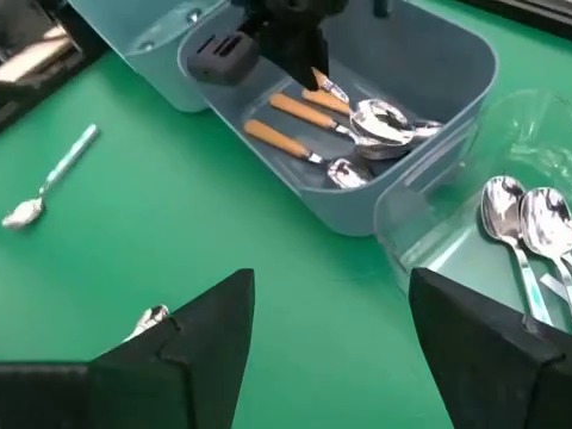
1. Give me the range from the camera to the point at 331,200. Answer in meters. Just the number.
0.275
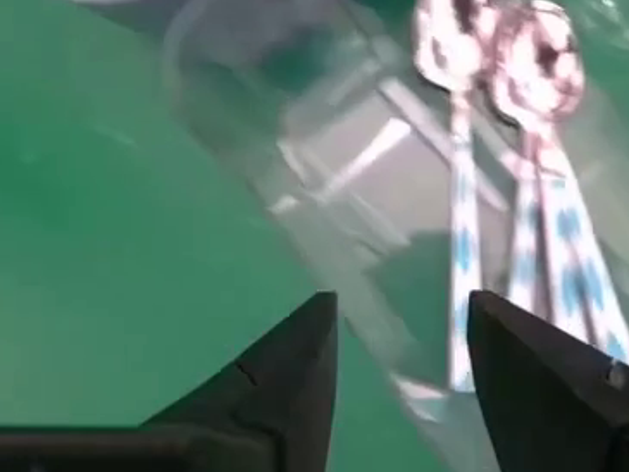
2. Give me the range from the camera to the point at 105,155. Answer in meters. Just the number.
0.311
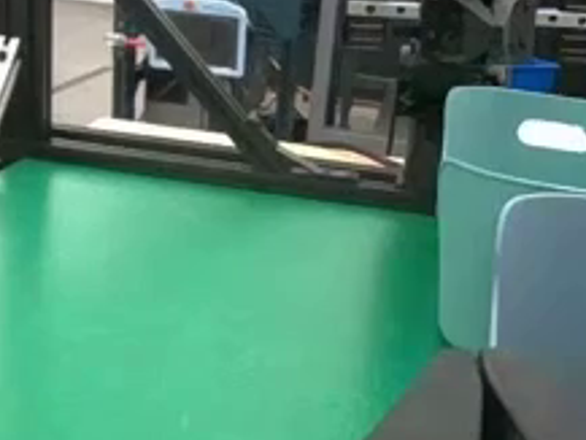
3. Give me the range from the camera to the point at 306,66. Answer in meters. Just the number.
2.902
